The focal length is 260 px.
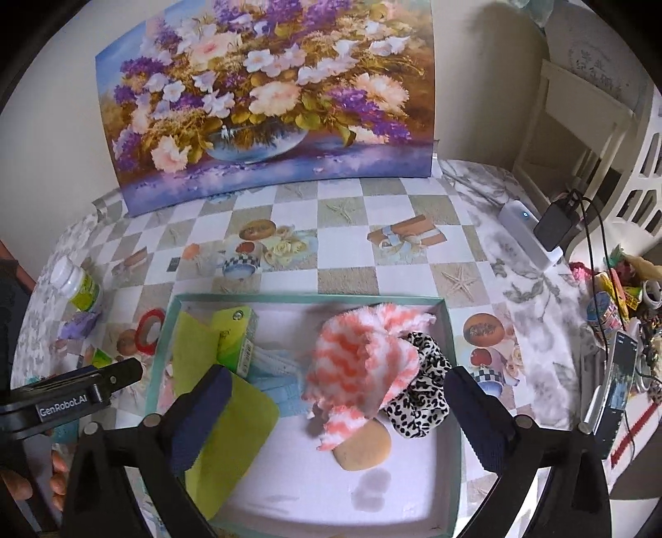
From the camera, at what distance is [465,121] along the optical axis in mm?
362

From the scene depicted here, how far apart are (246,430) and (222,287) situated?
178mm

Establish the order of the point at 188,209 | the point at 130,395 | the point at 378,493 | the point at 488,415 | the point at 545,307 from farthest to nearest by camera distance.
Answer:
the point at 188,209, the point at 545,307, the point at 130,395, the point at 378,493, the point at 488,415

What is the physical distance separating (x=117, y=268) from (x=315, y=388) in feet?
1.35

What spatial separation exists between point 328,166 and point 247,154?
132mm

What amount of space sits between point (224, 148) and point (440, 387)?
429 millimetres

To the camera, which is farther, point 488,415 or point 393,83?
point 393,83

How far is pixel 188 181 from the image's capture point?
1.187 feet

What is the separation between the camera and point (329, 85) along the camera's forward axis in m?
0.28

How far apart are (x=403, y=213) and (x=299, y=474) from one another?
33.2cm

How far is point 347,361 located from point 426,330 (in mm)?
112

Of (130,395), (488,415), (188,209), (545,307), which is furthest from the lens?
(188,209)

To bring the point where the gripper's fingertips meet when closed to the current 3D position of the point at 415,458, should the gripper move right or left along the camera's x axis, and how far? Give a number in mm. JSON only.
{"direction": "right", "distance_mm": 70}

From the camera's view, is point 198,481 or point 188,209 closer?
point 198,481

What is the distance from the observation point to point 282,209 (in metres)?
0.35

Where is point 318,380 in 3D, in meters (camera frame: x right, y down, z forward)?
(-0.012, 0.061, 0.169)

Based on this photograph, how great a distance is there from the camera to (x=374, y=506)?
0.16 m

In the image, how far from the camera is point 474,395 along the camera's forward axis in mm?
78

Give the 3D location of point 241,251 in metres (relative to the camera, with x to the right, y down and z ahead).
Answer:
(-0.122, -0.053, 0.314)

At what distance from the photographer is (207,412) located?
0.08m

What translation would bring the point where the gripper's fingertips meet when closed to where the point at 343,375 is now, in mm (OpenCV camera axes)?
(4, 19, 31)

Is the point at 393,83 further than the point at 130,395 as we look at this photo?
Yes

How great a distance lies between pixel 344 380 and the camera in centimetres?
15.7

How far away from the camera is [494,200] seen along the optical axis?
0.34 metres

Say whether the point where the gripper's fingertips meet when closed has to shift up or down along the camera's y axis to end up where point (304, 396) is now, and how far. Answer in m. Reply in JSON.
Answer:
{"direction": "down", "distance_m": 0.042}

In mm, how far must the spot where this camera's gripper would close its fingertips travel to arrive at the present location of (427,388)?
98

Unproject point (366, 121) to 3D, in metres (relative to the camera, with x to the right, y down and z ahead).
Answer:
(0.047, -0.253, 0.315)
